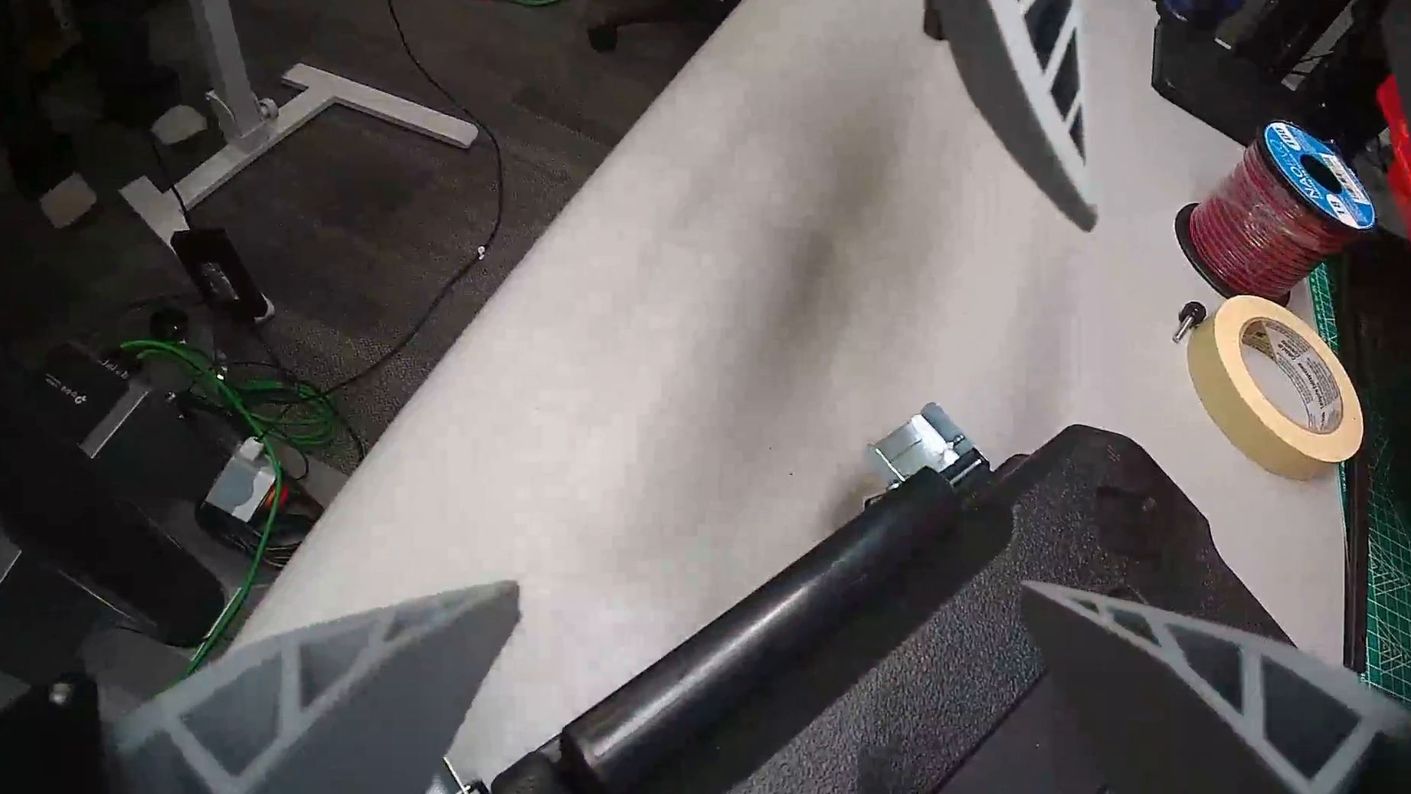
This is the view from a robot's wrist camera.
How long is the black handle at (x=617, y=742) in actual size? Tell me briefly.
That's around 11 cm.
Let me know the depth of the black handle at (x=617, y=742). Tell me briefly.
Roughly 15 cm from the viewpoint.
